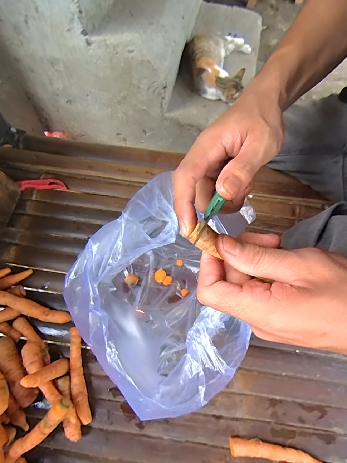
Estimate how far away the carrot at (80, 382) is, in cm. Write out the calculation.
Opposite edges: (70, 328), (84, 425)
Real size ≈ 12.7 cm
Apparent size = √((84 - 70)² + (425 - 328)²) = 98 px
Focal length ≈ 240 px
Distance = focal length × real size / apparent size = 240 × 12.7 / 98 = 31.1 cm
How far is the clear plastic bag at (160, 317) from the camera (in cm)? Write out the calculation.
Opposite edges: (110, 222), (202, 406)
Real size ≈ 26.0 cm
Apparent size = √((202 - 110)² + (406 - 222)²) = 206 px
Distance = focal length × real size / apparent size = 240 × 26.0 / 206 = 30.3 cm
